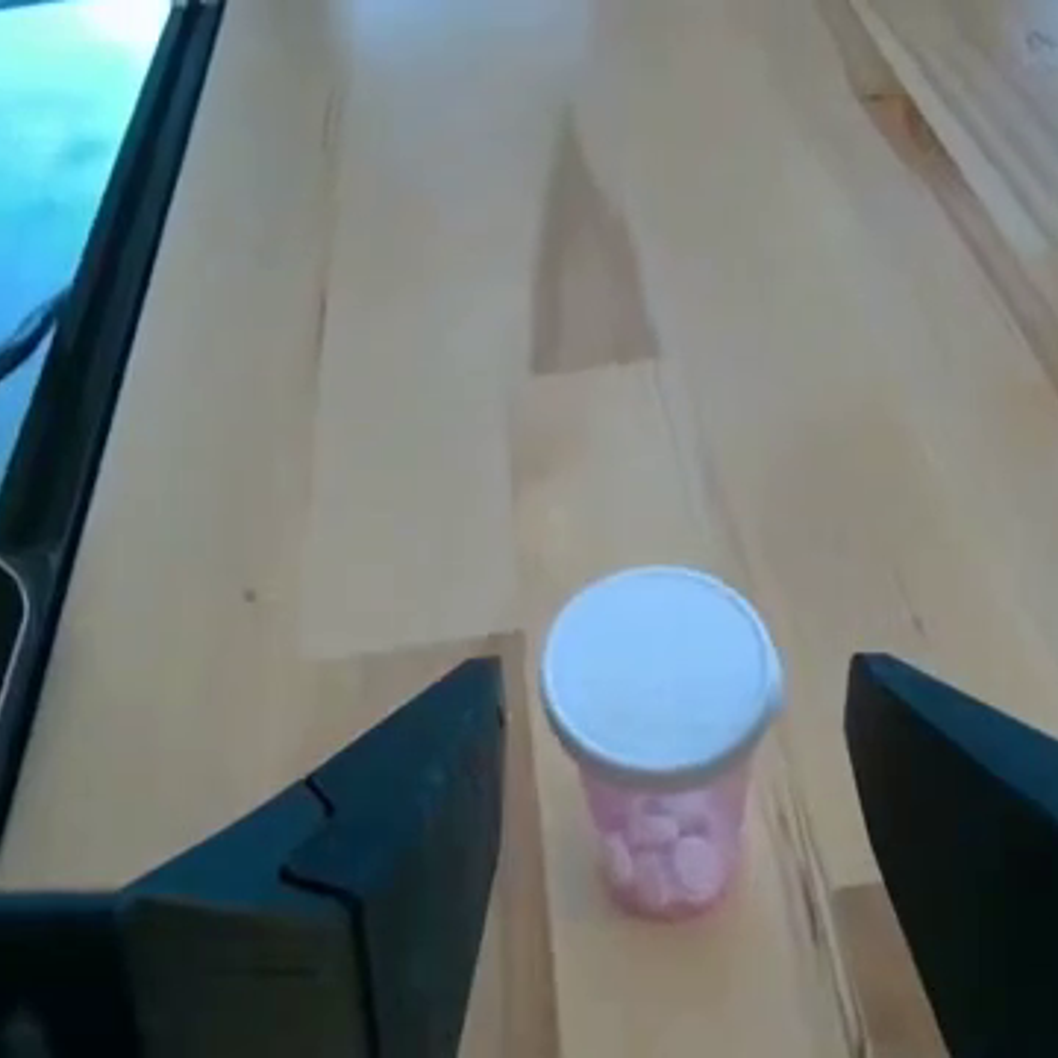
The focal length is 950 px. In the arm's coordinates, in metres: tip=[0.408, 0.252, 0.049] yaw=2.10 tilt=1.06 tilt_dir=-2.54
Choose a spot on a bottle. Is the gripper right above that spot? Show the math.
Bottle: pixel (659, 733)
Where the gripper would land: (693, 691)
Offset right in the image ≈ -0.003 m
Offset up in the image ≈ -0.007 m
Image right, in the arm's axes = (cos(yaw), sin(yaw)) = (cos(2.10), sin(2.10)) = (-0.505, 0.863)
Image up, in the arm's axes = (-sin(yaw), cos(yaw)) = (-0.863, -0.505)
Move = offset right × image right + offset up × image up = -0.003 × (-0.505, 0.863) + (-0.007) × (-0.863, -0.505) = (0.008, 0.001) m
Goal = tip + move = (0.408, 0.252) + (0.008, 0.001) = (0.416, 0.253) m
Length of the move = √(0.008² + 0.001²) = 0.008 m
Lined up (within 0.02 m)? 0.008 < 0.02, so yes
